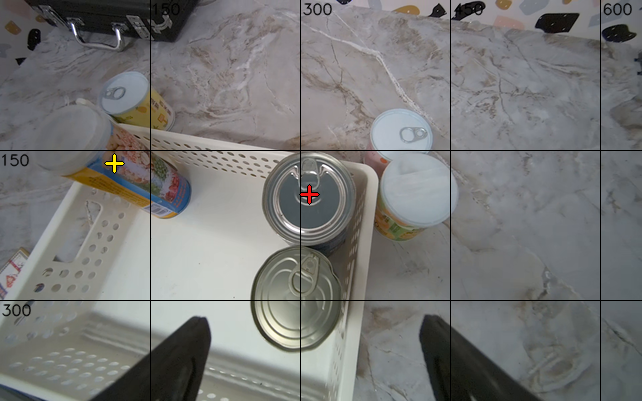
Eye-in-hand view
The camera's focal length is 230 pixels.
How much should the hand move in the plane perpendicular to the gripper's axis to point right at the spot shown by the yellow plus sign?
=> Move the gripper 7.7 inches left and 0.8 inches up.
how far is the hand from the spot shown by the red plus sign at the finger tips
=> It measures 4.9 inches.
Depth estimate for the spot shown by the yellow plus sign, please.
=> Estimated at 8.6 inches.
